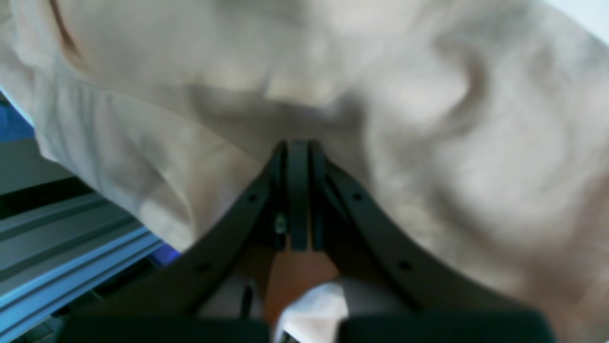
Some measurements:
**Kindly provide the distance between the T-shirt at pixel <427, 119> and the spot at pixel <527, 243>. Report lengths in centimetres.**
6.7 centimetres

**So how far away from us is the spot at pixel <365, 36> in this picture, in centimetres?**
12.1 centimetres

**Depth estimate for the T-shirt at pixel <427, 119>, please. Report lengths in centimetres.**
11.9 centimetres

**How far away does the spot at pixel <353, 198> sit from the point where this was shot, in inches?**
3.3 inches

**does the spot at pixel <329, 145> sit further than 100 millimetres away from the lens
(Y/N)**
Y

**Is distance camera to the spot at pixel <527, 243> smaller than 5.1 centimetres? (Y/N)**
N

